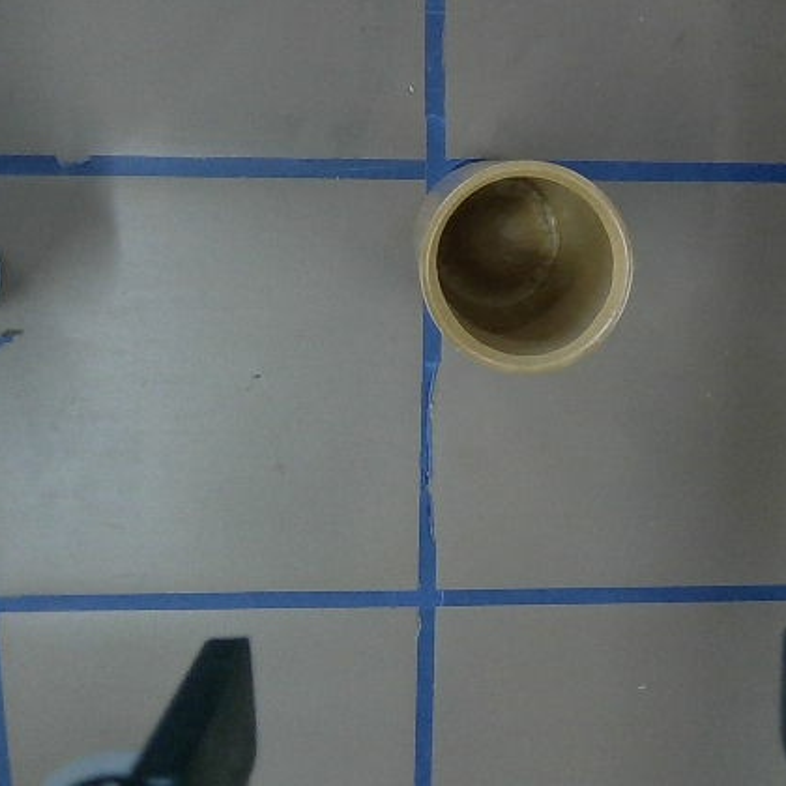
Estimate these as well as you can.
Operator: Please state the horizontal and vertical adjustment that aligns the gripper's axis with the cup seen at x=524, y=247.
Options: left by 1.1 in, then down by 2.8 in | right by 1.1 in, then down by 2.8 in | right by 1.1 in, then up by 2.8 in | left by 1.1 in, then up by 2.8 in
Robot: right by 1.1 in, then up by 2.8 in
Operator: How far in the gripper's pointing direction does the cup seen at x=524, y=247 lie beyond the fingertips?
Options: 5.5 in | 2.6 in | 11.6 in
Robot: 11.6 in
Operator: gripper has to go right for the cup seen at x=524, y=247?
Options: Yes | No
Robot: Yes
